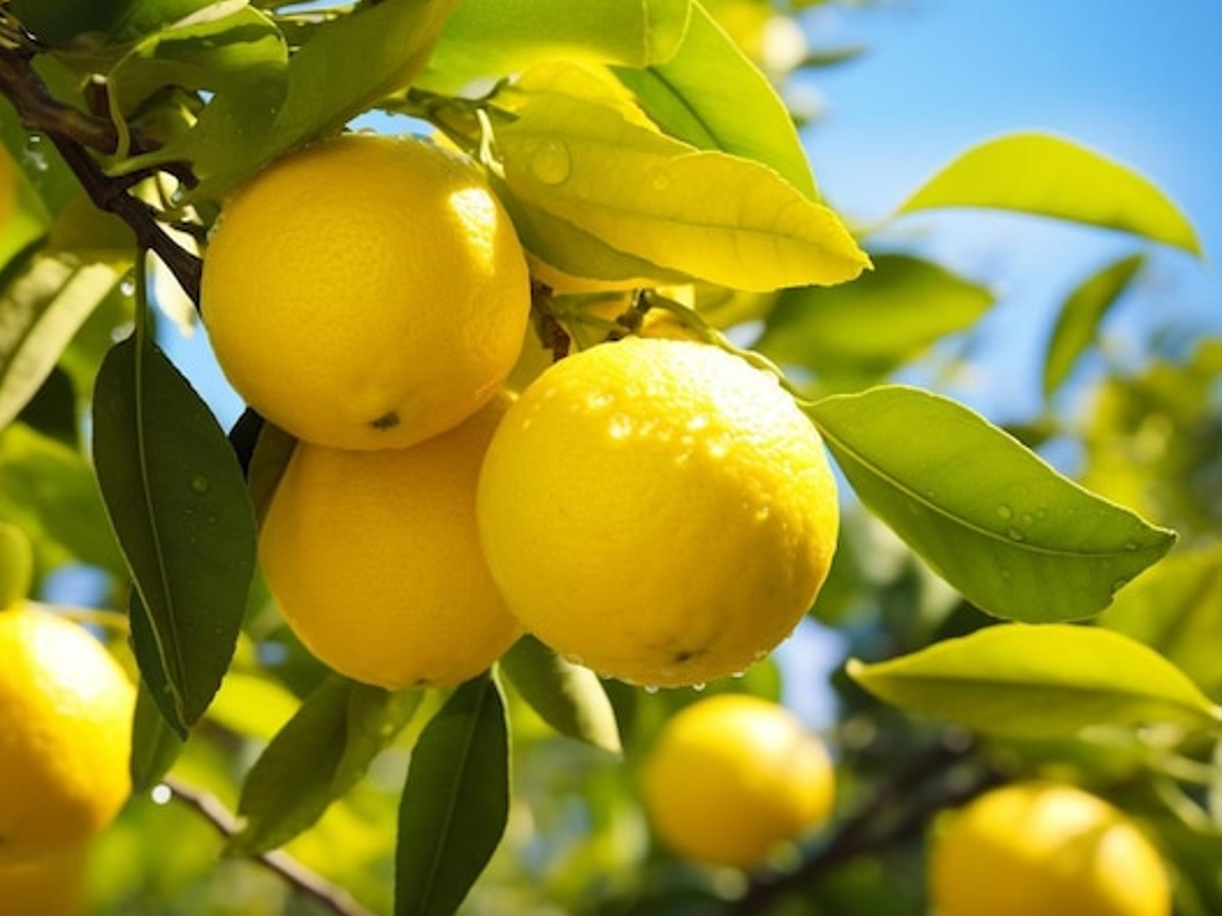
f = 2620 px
How about the ripe lemon near (659, 511), does it exceed 30 mm across? Answer yes or no.
Yes
How wide should I open the fingers to get around the green leaf near (172, 520)?
~28 mm
What's the biggest dimension of the green leaf near (172, 520)?
~81 mm
Camera distance of the green leaf near (172, 520)?
~538 mm
